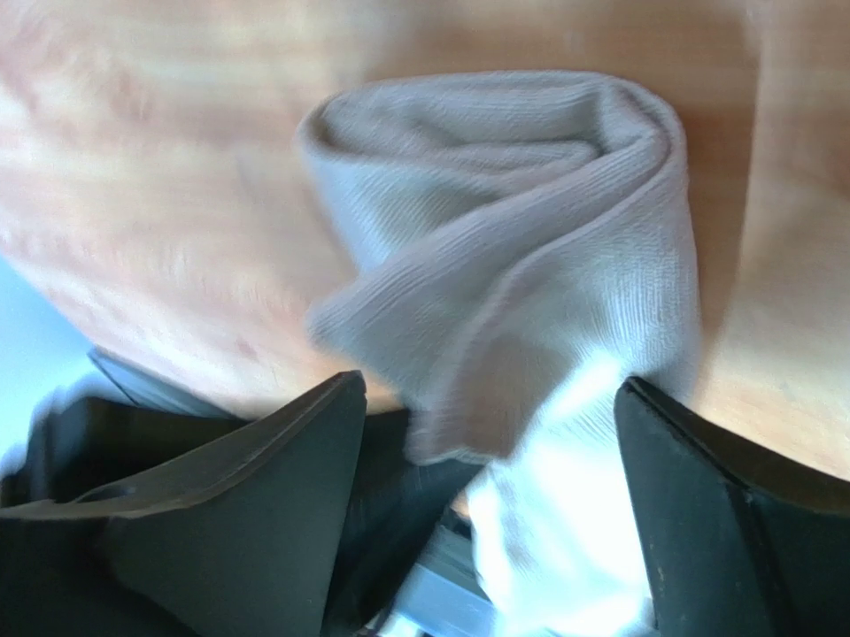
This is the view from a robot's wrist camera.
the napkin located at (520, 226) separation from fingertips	0.045 m
